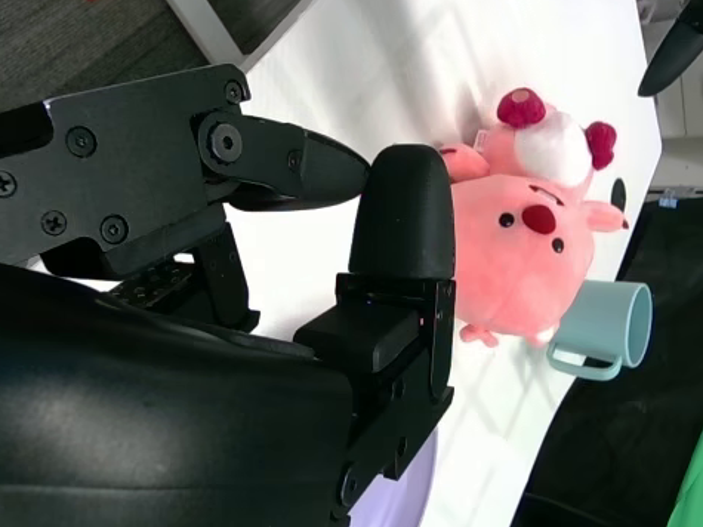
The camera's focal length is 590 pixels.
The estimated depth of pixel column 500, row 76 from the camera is 0.529 m.
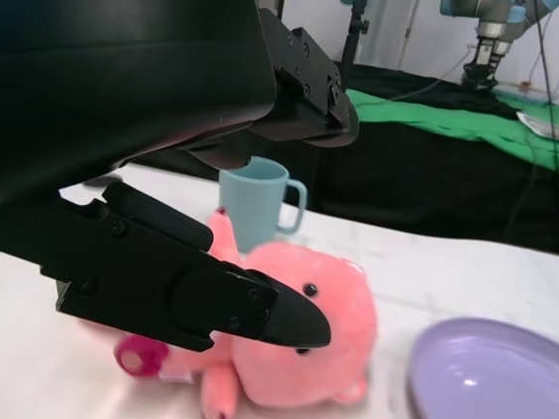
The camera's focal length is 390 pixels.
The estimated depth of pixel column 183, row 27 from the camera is 0.069 m.
